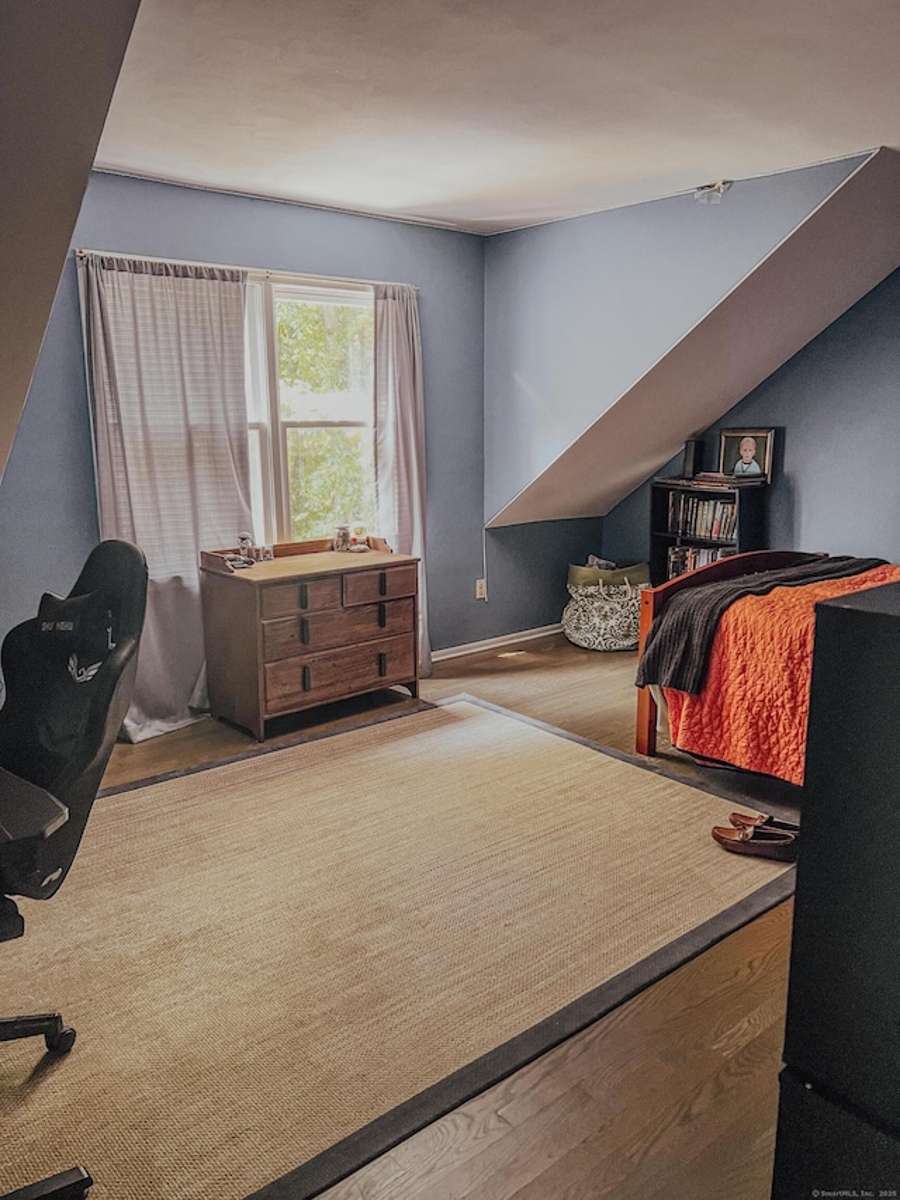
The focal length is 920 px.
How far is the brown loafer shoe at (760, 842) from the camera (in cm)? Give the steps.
Edge pixels: (711, 836), (797, 848)
Actual span parallel to the image plane ≈ 26.6 cm
Span in pixels = √((797 − 711)² + (848 − 836)²) = 87 px
Distance from the camera = focal length × actual span / span in pixels = 920 × 26.6 / 87 = 281.3 cm
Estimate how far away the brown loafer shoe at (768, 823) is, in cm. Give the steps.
Edge pixels: (729, 819), (798, 824)
Actual span parallel to the image plane ≈ 22.3 cm
Span in pixels = √((798 − 729)² + (824 − 819)²) = 69 px
Distance from the camera = focal length × actual span / span in pixels = 920 × 22.3 / 69 = 297.3 cm
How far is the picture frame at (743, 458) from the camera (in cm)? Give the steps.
Edge pixels: (719, 454), (774, 454)
Actual span parallel to the image plane ≈ 28.8 cm
Span in pixels = 774 − 719 = 55 px
Distance from the camera = focal length × actual span / span in pixels = 920 × 28.8 / 55 = 481.7 cm
